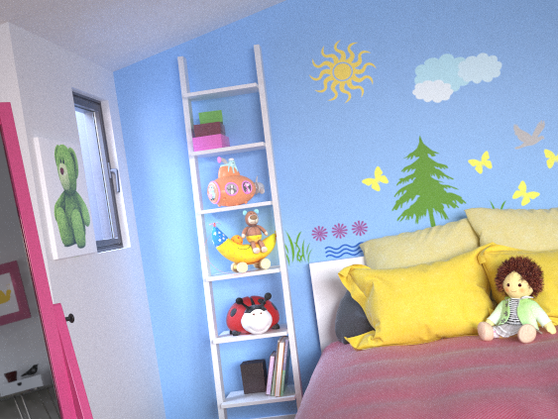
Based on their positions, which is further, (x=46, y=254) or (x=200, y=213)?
(x=200, y=213)

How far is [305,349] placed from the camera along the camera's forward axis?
424 centimetres

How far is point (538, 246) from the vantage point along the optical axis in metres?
3.73

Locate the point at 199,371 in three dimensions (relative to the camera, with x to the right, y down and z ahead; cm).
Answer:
(-39, 80, 430)

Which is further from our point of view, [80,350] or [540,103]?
[540,103]

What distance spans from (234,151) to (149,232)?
61cm

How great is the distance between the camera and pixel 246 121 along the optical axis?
4.26 m

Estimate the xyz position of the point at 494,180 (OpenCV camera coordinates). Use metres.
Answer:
(1.01, -0.13, 4.13)

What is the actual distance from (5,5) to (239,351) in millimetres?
2010

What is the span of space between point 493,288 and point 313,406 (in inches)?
45.1

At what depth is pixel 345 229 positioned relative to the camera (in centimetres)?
421

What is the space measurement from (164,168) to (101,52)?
2.13 feet

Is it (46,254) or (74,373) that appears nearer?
(74,373)

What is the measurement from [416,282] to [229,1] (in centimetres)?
147

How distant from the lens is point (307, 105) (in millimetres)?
4227

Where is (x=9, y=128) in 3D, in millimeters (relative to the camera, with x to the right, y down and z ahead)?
(-772, -230, 2572)

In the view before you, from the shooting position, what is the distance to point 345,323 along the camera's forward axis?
3837 mm

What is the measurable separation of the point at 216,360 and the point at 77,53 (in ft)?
4.81

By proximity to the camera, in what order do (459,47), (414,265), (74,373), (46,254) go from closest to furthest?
(74,373) < (46,254) < (414,265) < (459,47)

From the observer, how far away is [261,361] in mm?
4105

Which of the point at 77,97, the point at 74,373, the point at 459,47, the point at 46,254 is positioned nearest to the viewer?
the point at 74,373

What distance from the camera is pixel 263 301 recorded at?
395 cm

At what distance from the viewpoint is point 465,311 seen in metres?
3.47
